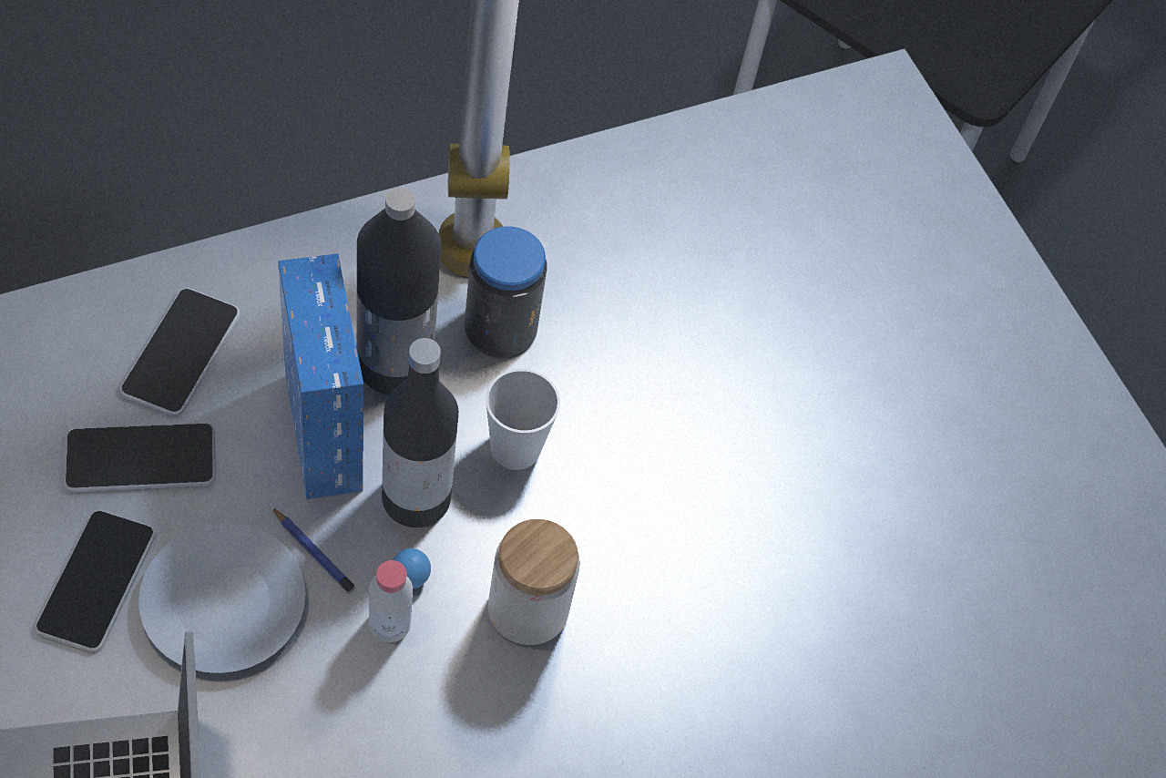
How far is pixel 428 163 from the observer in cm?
306.6

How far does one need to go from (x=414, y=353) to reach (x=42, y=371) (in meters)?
0.530

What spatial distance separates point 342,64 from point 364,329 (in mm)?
1316

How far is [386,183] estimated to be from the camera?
119.49 inches

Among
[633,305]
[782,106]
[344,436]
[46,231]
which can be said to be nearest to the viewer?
[344,436]

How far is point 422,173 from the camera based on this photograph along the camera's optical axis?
120.23 inches

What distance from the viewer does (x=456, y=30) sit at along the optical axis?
322.8 cm

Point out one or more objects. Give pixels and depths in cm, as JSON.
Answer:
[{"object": "phone", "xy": [139, 457], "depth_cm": 196.4}, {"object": "bottle", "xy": [419, 442], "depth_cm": 180.5}]

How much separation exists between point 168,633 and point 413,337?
405 millimetres

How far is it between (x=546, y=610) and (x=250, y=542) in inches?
13.18

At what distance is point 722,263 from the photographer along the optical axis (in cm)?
219.3

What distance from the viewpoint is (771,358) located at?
2.129 m

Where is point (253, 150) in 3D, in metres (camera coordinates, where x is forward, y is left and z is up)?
(3.041, 0.557, 0.403)

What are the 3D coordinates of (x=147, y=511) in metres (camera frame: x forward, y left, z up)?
(1.941, 0.470, -0.132)

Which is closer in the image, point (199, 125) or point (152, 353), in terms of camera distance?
point (152, 353)

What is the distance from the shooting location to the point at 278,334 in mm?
2074

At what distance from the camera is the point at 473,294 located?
2012mm

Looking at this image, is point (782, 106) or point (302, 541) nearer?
point (302, 541)
